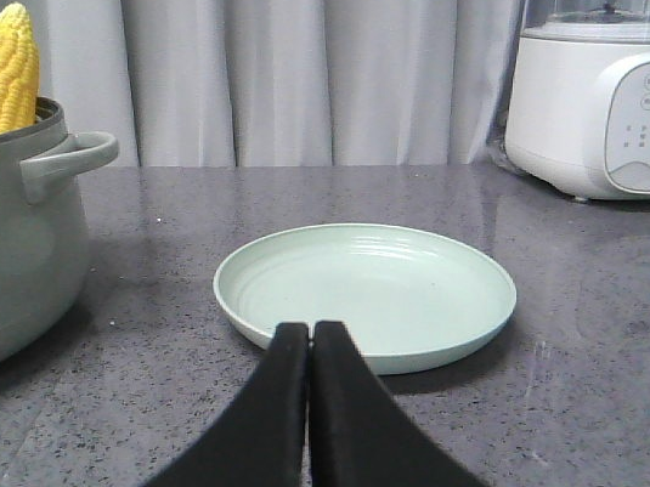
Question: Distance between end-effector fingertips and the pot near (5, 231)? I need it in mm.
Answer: 257

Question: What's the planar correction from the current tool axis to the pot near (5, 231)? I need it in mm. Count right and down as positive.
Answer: (-159, 50)

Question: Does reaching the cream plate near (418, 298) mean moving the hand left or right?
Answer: right

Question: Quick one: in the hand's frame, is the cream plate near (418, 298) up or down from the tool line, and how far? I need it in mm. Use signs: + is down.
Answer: 136

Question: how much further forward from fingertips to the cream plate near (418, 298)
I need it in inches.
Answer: 10.8

